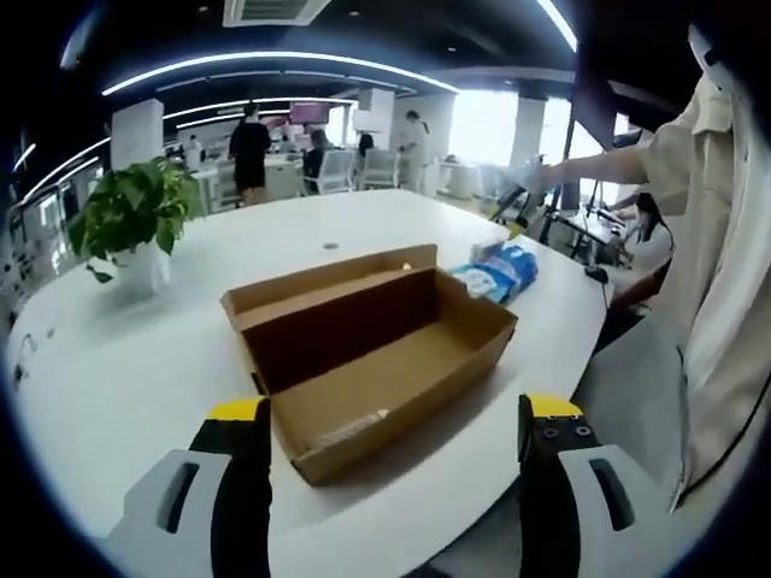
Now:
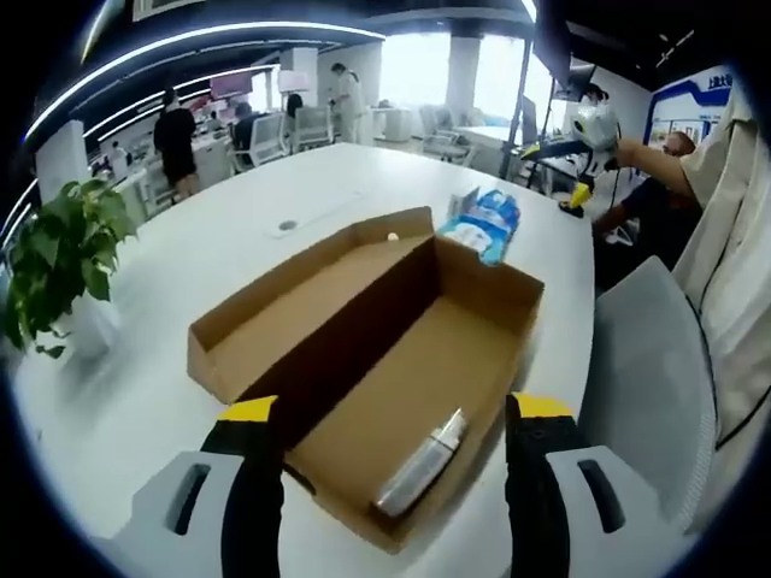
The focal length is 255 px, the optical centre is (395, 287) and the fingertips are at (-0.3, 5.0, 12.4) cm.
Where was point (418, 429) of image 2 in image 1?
[369, 406]
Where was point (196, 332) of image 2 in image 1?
[232, 296]
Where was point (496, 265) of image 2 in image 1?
[479, 297]
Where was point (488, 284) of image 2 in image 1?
[469, 313]
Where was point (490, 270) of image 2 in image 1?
[473, 301]
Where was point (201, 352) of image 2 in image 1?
[232, 311]
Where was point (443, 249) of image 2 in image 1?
[441, 281]
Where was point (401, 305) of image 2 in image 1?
[395, 317]
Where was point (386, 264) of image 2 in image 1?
[385, 279]
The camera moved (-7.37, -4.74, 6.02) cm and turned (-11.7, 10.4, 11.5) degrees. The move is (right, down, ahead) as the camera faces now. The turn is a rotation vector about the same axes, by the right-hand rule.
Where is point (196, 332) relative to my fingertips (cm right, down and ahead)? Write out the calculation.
In image 1: (232, 296)
Lens distortion: too large to triangulate
Depth by eye ≈ 23.5 cm
Right of the camera ≈ -23.9 cm
Down from the camera ≈ 5.5 cm
Offset = (right, down, depth) - fingertips = (-23.9, 5.5, 23.5) - (-0.3, 5.0, 12.4) = (-23.6, 0.5, 11.1) cm
Between the fingers? no
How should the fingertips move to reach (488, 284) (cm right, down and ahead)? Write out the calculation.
In image 1: (469, 313)
Lens distortion: small
With the camera's turn undone = (469, 313) rotated by (11.7, -10.4, -11.5) degrees = (420, 251)
Shift in x = 420 - 488 = -68 px
Pixels from centre = 420 - 395 = 25 px
Depth = (focal length * move right - pixels from centre * move ahead) / shift = (255 * (-7.37) - 25 * 6.02) / (-68) = (-1879.35 - 150.5) / (-68) = -2029.85 / (-68) = 29.9 cm
Right of the camera ≈ 11.5 cm
Down from the camera ≈ -0.3 cm
Offset = (right, down, depth) - fingertips = (11.5, -0.3, 29.9) - (-0.3, 5.0, 12.4) = (11.8, -5.3, 17.5) cm
Between the fingers? no
